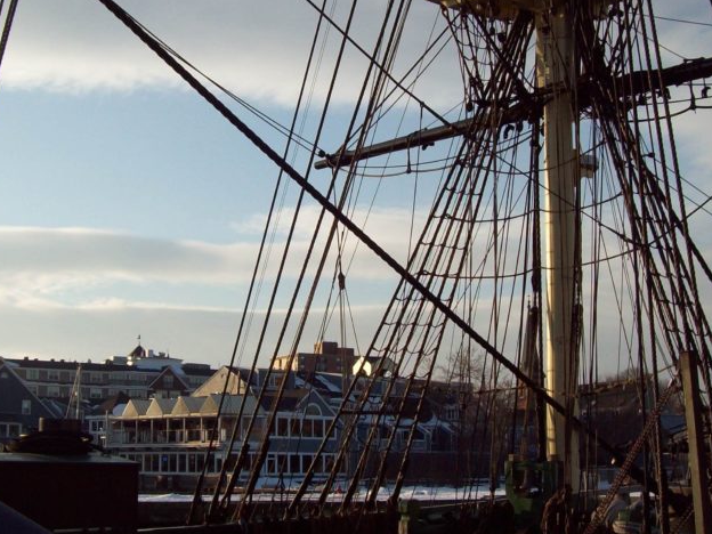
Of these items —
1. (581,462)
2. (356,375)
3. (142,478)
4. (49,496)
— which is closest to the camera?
(49,496)

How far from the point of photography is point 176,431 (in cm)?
5189

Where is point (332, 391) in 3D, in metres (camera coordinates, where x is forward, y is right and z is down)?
(58.54, -1.28, 6.71)

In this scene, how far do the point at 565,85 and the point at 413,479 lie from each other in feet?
99.8

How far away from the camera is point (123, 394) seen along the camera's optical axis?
212 ft

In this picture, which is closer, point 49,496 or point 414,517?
point 49,496

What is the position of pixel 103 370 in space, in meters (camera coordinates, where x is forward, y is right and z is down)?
(74.82, -17.61, 7.19)

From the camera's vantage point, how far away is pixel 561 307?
16.9 m

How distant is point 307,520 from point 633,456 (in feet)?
14.0

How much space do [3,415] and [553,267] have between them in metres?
39.9

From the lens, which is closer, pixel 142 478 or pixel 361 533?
pixel 361 533

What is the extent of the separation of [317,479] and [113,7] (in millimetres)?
42355

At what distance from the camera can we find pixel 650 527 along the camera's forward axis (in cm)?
1332

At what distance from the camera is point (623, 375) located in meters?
26.4

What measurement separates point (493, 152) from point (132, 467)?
30.2ft

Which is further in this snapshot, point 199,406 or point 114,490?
point 199,406

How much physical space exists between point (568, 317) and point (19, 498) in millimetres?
9905

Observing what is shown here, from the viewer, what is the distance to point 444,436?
5335cm

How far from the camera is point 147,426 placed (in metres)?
53.8

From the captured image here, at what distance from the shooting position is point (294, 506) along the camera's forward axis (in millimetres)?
12456

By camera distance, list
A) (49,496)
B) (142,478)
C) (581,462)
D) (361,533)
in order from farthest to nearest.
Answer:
(142,478)
(581,462)
(361,533)
(49,496)

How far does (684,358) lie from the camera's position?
22.6 ft

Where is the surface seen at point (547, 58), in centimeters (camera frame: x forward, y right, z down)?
(1850, 326, -356)
